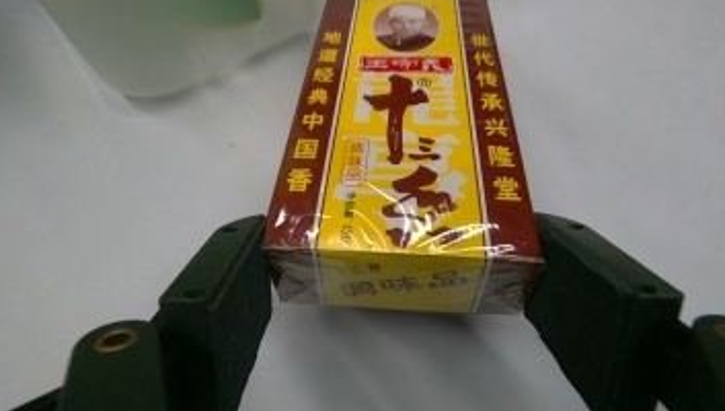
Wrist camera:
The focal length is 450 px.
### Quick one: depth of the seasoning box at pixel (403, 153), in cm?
9.5cm

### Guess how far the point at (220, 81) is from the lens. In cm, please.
17.6cm

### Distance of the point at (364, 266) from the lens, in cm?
8.4cm

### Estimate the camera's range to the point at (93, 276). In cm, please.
13.1cm

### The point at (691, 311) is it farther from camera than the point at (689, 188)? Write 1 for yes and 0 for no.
0

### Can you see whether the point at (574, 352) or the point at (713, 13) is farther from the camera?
the point at (713, 13)

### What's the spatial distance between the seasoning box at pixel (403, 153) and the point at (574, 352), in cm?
5.0cm

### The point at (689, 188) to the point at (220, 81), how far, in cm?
17.1cm

